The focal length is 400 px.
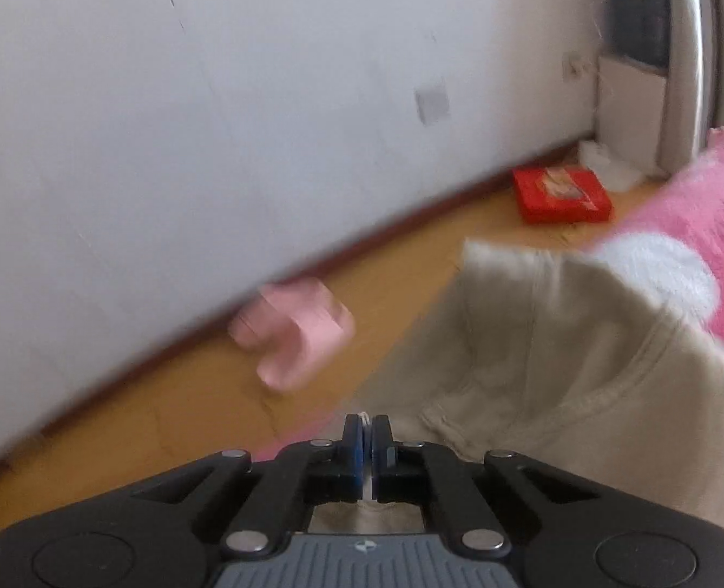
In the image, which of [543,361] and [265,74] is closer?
[543,361]

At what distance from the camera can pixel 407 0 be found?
66.2cm

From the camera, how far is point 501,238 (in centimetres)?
94.0

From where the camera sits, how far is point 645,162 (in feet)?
3.164

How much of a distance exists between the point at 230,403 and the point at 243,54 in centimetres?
70.1

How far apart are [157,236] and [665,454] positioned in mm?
875

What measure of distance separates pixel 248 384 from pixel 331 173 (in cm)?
49.8

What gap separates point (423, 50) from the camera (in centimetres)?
75.2

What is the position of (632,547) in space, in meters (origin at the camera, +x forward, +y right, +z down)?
(0.044, 0.044, 0.040)

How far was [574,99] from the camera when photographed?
980 millimetres

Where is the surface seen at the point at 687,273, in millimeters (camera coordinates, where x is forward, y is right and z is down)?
(198, 211, -19)

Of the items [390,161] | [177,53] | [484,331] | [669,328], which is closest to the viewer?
[669,328]

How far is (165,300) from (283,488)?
0.919 metres

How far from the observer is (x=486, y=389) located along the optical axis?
0.673ft

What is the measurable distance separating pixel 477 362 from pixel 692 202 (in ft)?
0.791

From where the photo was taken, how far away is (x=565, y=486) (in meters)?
0.063

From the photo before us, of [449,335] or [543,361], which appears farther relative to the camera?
[449,335]

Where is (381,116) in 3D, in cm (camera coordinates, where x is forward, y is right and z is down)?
(82.4, 4.1, -39.3)

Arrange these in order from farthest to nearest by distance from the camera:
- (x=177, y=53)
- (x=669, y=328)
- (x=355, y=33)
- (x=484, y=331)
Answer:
(x=355, y=33), (x=177, y=53), (x=484, y=331), (x=669, y=328)

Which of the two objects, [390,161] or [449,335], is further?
[390,161]

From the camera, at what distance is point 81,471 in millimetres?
758

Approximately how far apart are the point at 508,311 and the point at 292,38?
27.11 inches

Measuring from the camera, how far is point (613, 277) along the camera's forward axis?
0.161m
